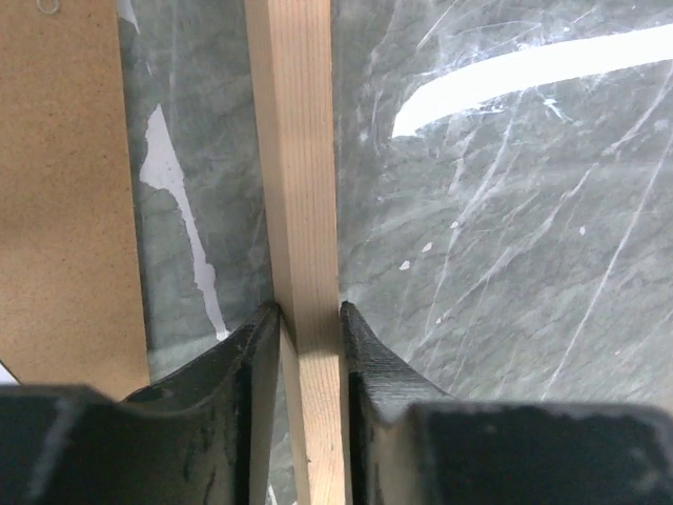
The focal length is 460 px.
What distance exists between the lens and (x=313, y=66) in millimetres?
108

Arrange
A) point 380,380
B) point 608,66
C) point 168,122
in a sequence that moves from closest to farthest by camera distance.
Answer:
point 380,380 → point 168,122 → point 608,66

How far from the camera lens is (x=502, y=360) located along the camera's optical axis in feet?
0.726

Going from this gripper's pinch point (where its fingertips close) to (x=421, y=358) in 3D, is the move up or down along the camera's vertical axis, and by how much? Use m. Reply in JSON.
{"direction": "down", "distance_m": 0.027}

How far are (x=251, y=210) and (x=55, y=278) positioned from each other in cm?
5.5

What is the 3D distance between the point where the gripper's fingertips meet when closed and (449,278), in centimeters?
6.3

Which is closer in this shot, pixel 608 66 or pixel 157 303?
pixel 157 303

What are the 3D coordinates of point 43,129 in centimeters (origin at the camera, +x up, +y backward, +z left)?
(2.8, -10.1, 6.6)

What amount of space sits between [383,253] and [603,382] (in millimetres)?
202

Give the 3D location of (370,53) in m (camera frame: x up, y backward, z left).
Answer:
(0.057, -0.129, -0.010)

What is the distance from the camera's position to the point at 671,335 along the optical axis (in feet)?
0.945

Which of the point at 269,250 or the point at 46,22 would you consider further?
the point at 269,250

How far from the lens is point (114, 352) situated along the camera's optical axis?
5.19 inches

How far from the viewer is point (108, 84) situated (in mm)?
103

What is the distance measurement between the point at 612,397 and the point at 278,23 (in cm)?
30.4

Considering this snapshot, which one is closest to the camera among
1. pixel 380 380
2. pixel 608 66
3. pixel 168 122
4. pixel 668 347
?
pixel 380 380

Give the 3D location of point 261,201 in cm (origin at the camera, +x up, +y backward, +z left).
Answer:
(1.5, -13.4, 2.2)

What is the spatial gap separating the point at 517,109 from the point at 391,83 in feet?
0.174

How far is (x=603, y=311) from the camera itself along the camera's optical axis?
0.792 feet

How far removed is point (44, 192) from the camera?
0.106 m

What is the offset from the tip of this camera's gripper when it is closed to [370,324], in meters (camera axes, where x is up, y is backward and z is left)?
(-0.009, -0.025, -0.022)

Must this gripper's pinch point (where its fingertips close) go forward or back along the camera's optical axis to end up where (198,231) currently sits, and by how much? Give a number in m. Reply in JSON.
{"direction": "back", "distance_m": 0.019}

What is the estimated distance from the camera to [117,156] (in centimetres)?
11.0

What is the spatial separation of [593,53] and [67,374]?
0.669 ft

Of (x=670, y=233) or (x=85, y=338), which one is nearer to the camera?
(x=85, y=338)

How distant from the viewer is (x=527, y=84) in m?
0.157
